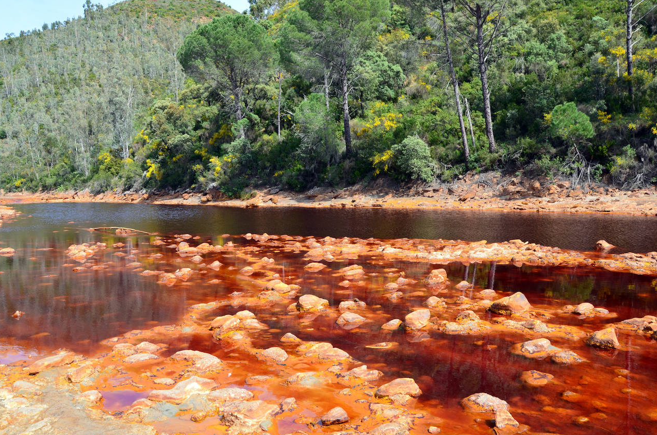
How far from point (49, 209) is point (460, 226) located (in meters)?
45.0

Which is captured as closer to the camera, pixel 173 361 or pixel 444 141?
pixel 173 361

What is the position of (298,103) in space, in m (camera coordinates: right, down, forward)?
(-3.44, -13.23, 49.15)

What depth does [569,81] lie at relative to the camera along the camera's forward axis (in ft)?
108

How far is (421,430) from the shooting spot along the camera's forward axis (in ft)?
17.5

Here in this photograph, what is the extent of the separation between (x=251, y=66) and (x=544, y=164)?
32623 mm

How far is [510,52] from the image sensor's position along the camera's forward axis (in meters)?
39.6

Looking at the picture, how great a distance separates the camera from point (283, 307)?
35.5ft

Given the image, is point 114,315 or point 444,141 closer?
point 114,315

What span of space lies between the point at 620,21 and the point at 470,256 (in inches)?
1377

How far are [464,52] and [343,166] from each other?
16440mm

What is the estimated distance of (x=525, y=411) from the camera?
5.82 m

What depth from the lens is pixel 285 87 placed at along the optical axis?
170 ft

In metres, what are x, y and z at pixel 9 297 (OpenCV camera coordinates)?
(-9.15, 2.28, 12.12)

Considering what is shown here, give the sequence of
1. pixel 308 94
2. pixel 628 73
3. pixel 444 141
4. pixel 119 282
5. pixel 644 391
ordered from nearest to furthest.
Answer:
pixel 644 391, pixel 119 282, pixel 628 73, pixel 444 141, pixel 308 94

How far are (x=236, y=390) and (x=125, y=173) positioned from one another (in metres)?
66.8

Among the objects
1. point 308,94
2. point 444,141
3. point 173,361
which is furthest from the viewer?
point 308,94

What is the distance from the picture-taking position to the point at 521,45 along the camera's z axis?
3951 centimetres

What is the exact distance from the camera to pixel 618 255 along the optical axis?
592 inches

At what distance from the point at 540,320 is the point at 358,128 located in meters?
34.3

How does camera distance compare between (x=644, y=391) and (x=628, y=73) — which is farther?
(x=628, y=73)

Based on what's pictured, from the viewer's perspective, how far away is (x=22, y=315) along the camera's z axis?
1044 centimetres

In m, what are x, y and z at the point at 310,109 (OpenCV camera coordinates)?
(-1.73, -10.47, 41.16)
